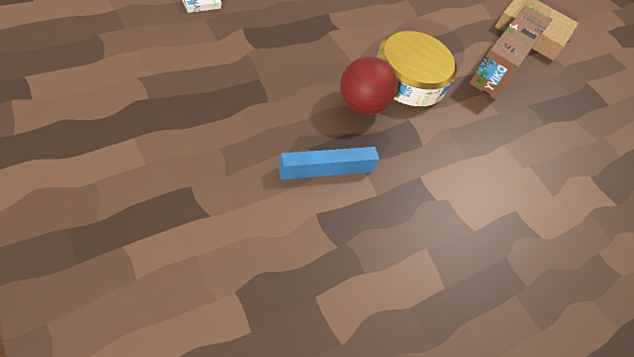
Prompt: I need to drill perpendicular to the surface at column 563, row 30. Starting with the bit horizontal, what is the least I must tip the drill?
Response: 90 deg

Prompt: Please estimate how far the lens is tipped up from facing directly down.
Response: 35 deg

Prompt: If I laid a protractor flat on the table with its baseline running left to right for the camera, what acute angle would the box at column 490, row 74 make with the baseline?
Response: 55 deg

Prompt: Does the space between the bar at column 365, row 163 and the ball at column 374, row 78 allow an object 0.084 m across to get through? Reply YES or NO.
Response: NO

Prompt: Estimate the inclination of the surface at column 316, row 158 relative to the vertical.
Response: 89 deg

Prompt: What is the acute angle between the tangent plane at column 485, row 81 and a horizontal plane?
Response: 90 deg

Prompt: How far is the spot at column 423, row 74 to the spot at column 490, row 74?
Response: 0.088 m

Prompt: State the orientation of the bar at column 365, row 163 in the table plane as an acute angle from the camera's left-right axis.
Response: 13 deg

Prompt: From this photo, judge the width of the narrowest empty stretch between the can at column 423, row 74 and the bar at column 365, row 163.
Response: 0.084 m

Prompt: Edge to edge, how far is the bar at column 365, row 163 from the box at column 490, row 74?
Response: 0.174 m

